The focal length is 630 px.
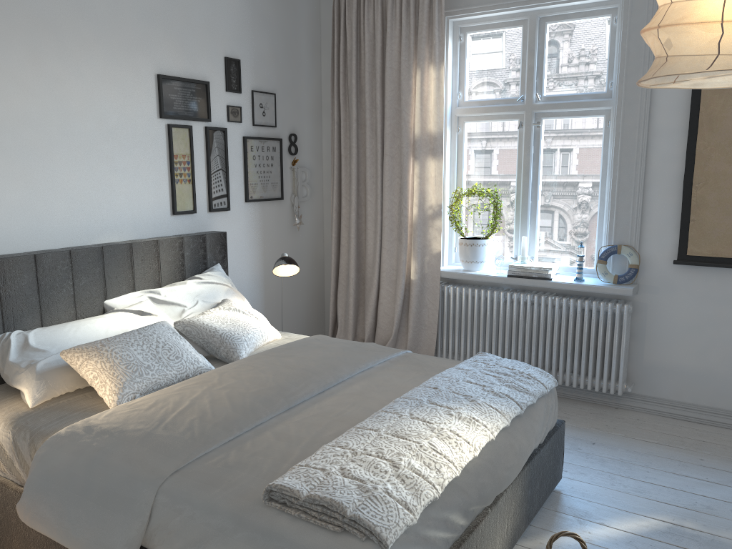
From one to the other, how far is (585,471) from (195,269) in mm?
2296

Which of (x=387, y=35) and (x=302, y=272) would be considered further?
(x=302, y=272)

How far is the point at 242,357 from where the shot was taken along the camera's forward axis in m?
2.90

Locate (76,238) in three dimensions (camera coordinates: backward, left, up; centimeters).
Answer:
(-313, 143, 24)

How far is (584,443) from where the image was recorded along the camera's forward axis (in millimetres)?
3304

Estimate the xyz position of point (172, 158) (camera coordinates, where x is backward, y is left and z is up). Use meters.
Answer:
(-3.55, 1.08, 0.72)

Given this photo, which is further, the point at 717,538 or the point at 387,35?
the point at 387,35

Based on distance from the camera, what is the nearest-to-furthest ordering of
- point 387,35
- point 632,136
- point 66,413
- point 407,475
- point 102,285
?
point 407,475 → point 66,413 → point 102,285 → point 632,136 → point 387,35

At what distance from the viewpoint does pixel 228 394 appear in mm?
2312

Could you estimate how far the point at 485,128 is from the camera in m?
4.15

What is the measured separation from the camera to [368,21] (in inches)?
162

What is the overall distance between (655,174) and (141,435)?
2984 mm

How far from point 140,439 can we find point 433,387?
1.04 meters

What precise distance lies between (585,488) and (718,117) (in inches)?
79.7

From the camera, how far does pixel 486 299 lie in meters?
4.10

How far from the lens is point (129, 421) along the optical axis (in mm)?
2159

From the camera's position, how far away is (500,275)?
3.97 metres

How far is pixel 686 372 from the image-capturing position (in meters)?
3.61

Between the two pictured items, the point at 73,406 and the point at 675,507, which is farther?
the point at 675,507

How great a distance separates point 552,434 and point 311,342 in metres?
1.18

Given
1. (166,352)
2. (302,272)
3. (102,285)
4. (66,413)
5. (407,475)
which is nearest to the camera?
(407,475)

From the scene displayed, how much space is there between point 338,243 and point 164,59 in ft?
5.42

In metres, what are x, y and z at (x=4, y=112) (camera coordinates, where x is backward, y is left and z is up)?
(-2.78, 1.58, 0.76)
